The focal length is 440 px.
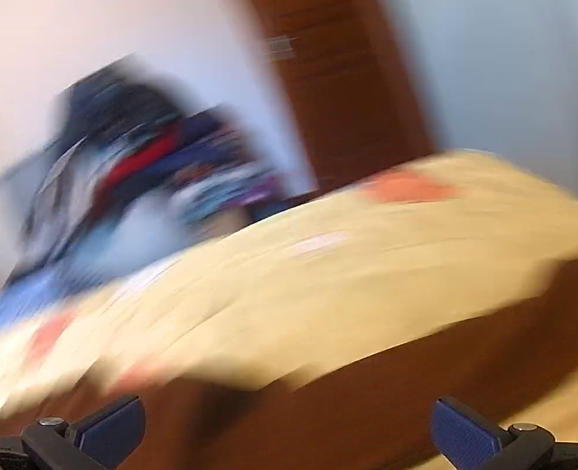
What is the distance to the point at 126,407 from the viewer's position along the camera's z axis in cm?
10.8

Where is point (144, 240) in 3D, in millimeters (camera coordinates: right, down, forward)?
(-674, 15, 1960)

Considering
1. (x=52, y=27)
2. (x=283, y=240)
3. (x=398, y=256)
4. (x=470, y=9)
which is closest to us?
(x=398, y=256)

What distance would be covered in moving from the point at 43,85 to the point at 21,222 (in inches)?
34.93

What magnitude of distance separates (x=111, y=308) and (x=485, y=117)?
3.141 ft

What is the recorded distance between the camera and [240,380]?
1.126 feet

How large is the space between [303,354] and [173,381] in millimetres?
126

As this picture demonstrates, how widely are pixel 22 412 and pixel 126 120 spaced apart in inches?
68.57

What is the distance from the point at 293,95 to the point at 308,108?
0.113 m

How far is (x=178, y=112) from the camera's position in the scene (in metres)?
2.329

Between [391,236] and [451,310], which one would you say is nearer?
[451,310]

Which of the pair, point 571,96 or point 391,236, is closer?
point 391,236

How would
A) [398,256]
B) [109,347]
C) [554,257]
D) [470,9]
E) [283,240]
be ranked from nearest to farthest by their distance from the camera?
1. [554,257]
2. [398,256]
3. [109,347]
4. [283,240]
5. [470,9]

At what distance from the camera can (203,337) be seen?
43.5 cm

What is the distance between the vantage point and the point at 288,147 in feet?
8.295

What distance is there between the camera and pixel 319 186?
8.464 feet

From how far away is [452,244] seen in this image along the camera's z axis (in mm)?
398

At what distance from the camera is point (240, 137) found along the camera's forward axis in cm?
236.5

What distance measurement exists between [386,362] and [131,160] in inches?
73.87

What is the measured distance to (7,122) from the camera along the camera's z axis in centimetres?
224.8

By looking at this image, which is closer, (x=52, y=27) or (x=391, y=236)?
(x=391, y=236)

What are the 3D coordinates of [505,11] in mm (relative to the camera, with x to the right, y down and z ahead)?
(415, -455, 699)

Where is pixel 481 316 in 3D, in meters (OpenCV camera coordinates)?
(0.140, 0.056, 0.290)
